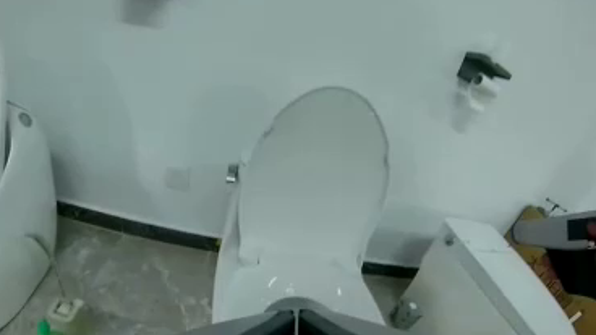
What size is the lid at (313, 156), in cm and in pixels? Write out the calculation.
Real size ≈ 39.1 cm
Endpoints: (312, 254), (315, 90)
Size in pixels = √((315 - 312)² + (254 - 90)²) = 164 px
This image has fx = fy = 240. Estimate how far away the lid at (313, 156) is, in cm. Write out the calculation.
Depth = focal length · real size / size in pixels = 240 · 39.1 / 164 = 57.2 cm
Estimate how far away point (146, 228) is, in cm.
97.7
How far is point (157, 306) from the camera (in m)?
0.76
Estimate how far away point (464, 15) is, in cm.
62.8
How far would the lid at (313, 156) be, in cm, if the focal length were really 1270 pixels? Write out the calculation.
Depth = focal length · real size / size in pixels = 1270 · 39.1 / 164 = 302.8 cm
